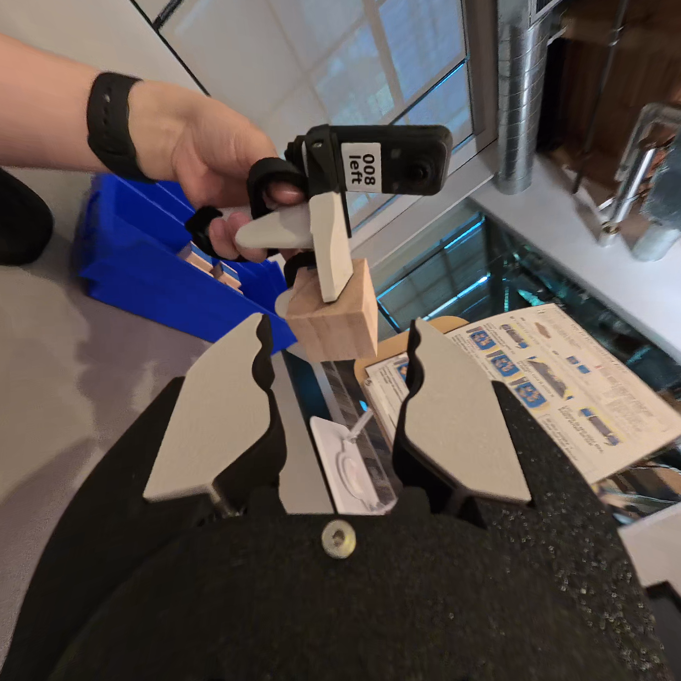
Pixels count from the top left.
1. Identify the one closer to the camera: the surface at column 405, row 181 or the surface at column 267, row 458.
surface at column 267, row 458
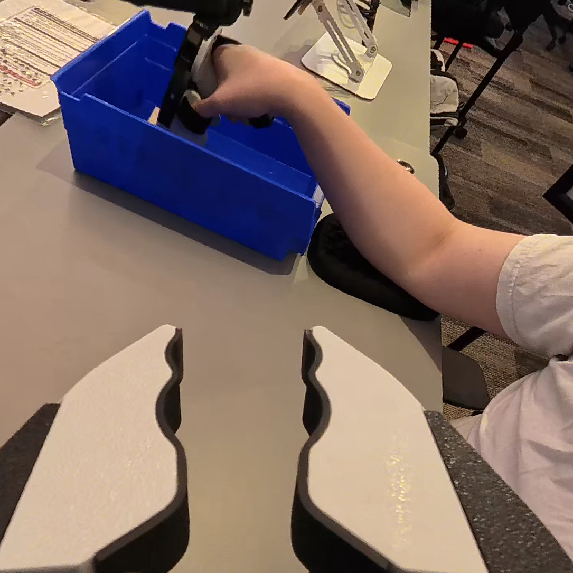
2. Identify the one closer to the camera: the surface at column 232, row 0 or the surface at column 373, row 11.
surface at column 232, row 0
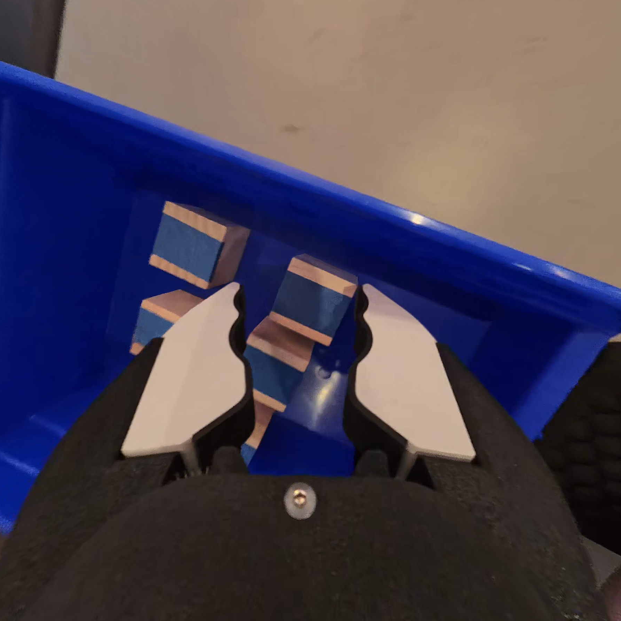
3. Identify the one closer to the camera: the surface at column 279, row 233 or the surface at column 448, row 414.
surface at column 448, row 414
